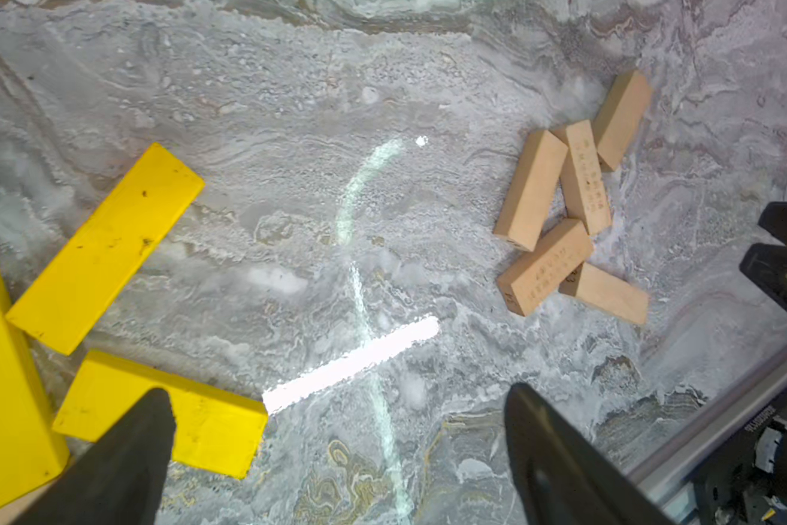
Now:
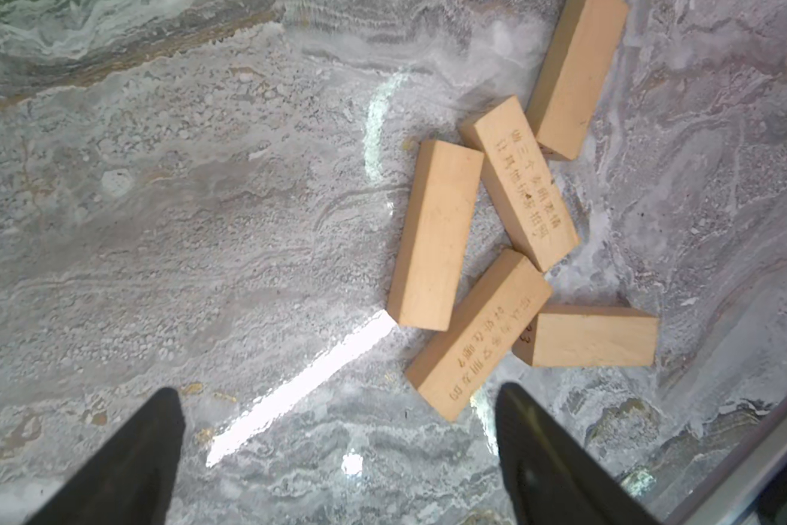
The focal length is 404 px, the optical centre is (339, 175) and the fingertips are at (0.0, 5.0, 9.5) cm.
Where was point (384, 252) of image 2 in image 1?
[498, 194]
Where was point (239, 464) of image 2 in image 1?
[392, 305]
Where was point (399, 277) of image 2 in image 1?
[508, 210]
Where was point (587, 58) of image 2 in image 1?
[627, 113]
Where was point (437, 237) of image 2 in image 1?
[537, 189]
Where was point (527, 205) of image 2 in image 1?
[586, 188]
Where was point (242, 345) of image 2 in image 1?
[411, 223]
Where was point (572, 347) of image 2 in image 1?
[600, 293]
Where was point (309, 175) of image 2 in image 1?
[467, 130]
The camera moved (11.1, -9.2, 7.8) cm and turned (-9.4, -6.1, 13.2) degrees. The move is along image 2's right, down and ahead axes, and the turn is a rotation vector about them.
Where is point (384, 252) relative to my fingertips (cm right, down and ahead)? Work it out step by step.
Same point in image 1: (498, 194)
Lens distortion: small
Corrected for the turn = (498, 194) rotated by (9.4, 6.1, -13.2) degrees = (545, 83)
Shift in y = 83 − 252 = -169 px
Pixels from centre = 83 − 175 = -92 px
Depth = (focal length × move down − pixels from centre × move ahead) / shift = (404 × (-9.2) − (-92) × 7.8) / (-169) = (-3716.8 − (-717.6)) / (-169) = -2999.2 / (-169) = 17.7 cm
Right of the camera ≈ 2.0 cm
Down from the camera ≈ 3.2 cm
Offset = (right, down, depth) − fingertips = (2.0, 3.2, 17.7) − (0.0, 5.0, 9.5) = (2.0, -1.8, 8.2) cm
Between the fingers? no
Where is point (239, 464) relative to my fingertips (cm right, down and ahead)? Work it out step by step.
Same point in image 1: (392, 305)
Lens distortion: small
Corrected for the turn = (392, 305) rotated by (9.4, 6.1, -13.2) degrees = (454, 218)
Shift in y = 218 − 464 = -246 px
Pixels from centre = 218 − 175 = 43 px
Depth = (focal length × move down − pixels from centre × move ahead) / shift = (404 × (-9.2) − 43 × 7.8) / (-246) = (-3716.8 − 335.4) / (-246) = -4052.2 / (-246) = 16.5 cm
Right of the camera ≈ -4.1 cm
Down from the camera ≈ 11.1 cm
Offset = (right, down, depth) − fingertips = (-4.1, 11.1, 16.5) − (0.0, 5.0, 9.5) = (-4.1, 6.1, 7.0) cm
Between the fingers? no
